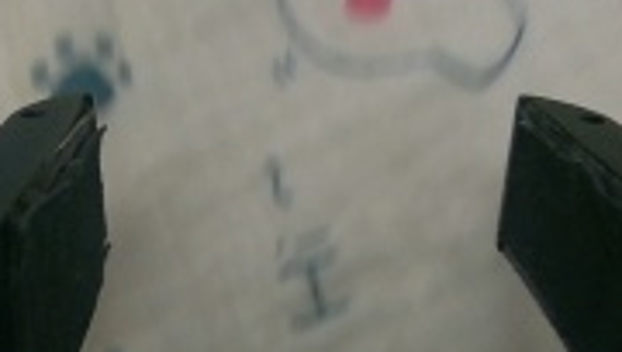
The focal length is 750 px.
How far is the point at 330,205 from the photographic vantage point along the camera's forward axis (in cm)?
12.4

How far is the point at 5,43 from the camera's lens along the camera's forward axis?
132 mm

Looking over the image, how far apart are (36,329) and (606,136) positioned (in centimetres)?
7.0

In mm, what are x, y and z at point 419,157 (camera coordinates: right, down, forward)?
(18, -3, 127)

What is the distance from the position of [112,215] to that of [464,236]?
5.8 cm

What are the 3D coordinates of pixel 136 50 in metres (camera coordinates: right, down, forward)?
(-0.031, -0.023, 0.132)

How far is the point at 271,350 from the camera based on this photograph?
117 mm

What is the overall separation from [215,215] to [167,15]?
39 mm

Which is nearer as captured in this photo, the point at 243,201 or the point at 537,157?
the point at 537,157

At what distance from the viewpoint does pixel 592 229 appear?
0.288ft

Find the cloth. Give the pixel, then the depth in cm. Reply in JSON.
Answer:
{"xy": [419, 101], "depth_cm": 13.1}

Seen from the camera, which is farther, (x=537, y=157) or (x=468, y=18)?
(x=468, y=18)

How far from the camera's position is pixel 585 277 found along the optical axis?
89mm

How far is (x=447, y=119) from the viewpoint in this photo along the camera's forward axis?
5.12 inches

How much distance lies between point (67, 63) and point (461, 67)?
0.070m

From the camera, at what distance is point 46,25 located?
13.3 cm

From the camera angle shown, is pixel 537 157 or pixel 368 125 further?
pixel 368 125

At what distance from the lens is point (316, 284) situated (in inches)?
4.74
